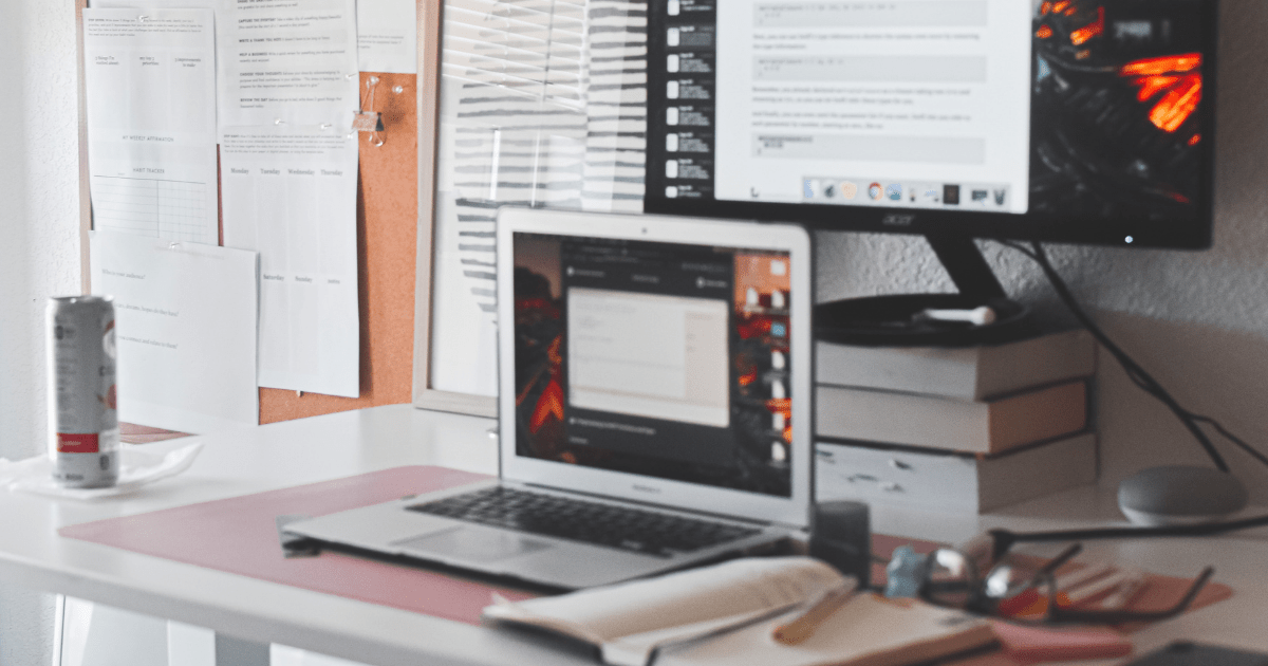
Taking depth into account, what's the distance between the black cable located at (1124, 357) and the laptop keyboard located at (584, 521)? A rough figure will do.
Answer: It's about 0.5 m.
Measure the silver laptop located at (629, 406) to the eyeglasses located at (1008, 585), straight line. A rough figure will do.
Answer: About 0.3 m apart.
distance camera the silver laptop located at (629, 406)
A rough figure will do.
Answer: 1.4 m from the camera.
Could you tell me how far apart the pink desk mat located at (387, 583) and the printed document located at (299, 250) really are? A rough figure will do.
Answer: Best guess: 0.9 m.
Depth ordering question: the printed document located at (299, 250) in front of the pink desk mat located at (387, 583) relative to the camera? Return a boolean.
Answer: false
Say how far the spot at pixel (501, 116) is from the spot at pixel (184, 247). A rough figure will do.
Answer: I'd say 0.5 m.
